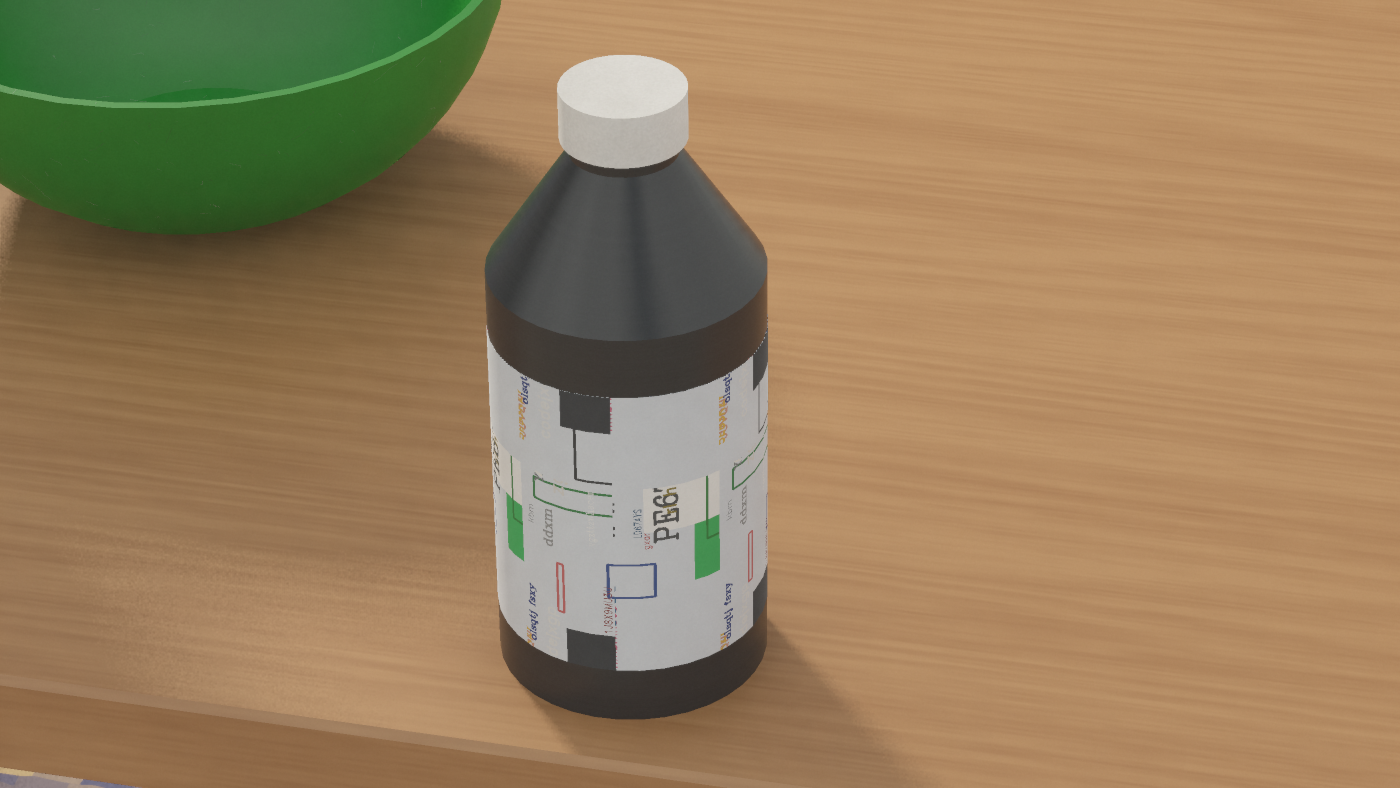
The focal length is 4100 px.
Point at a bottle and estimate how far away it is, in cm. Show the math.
Position in the image: (629, 412)
Edge pixels: (626, 55), (626, 719)
Apparent size = 719 - 55 = 664 px
Actual size: about 16.5 cm
Distance = focal length * actual size / apparent size = 4100 * 16.5 / 664 = 101.9 cm
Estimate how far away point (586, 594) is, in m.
0.979
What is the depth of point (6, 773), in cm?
236.7
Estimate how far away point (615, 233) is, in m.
0.938
